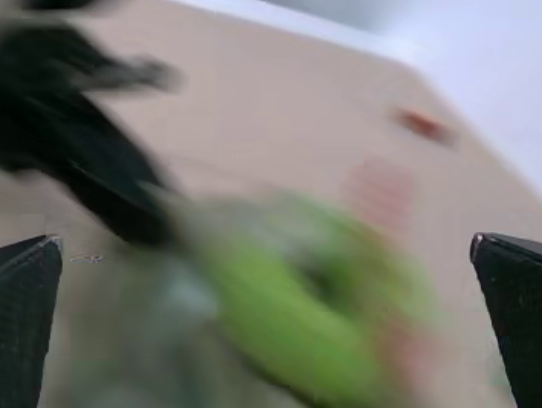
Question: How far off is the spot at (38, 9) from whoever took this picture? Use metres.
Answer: 0.230 metres

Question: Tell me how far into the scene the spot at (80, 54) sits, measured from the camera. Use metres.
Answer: 0.252 metres

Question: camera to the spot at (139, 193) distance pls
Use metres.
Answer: 0.216 metres

